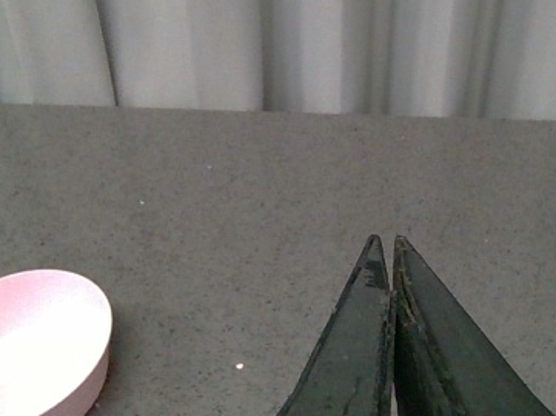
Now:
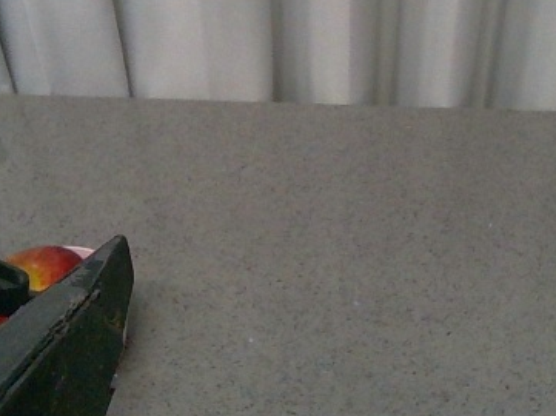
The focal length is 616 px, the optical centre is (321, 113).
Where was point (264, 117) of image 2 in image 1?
[253, 127]
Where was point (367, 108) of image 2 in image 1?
[359, 117]
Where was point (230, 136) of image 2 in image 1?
[218, 146]
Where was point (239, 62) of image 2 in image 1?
[228, 70]
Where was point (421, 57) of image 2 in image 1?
[414, 65]
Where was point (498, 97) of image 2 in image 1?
[492, 105]
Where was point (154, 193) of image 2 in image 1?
[140, 207]
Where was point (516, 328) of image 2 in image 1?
[514, 352]
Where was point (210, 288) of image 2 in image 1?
[197, 310]
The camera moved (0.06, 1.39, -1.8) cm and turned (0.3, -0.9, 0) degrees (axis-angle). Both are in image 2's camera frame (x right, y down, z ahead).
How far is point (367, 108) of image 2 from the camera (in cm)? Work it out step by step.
Match in image 1: (359, 117)
Lens distortion: small
With the camera's turn undone = (359, 117) rotated by (-0.3, 0.9, 0) degrees = (369, 120)
Shift in y = 120 - 108 = 12 px
Pixels from centre = 120 - 113 = 7 px
Depth = (focal length × move down - pixels from centre × move ahead) / shift = (616 × 1.39 - 7 × (-1.8)) / 12 = (856.24 - (-12.6)) / 12 = 868.84 / 12 = 72.4 cm
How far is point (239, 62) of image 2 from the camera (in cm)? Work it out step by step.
Match in image 1: (228, 70)
Lens distortion: small
With the camera's turn undone = (228, 70) rotated by (-0.3, 0.9, 0) degrees = (238, 73)
Shift in y = 73 - 62 = 11 px
Pixels from centre = 73 - 113 = -40 px
Depth = (focal length × move down - pixels from centre × move ahead) / shift = (616 × 1.39 - (-40) × (-1.8)) / 11 = (856.24 - 72) / 11 = 784.24 / 11 = 71.3 cm
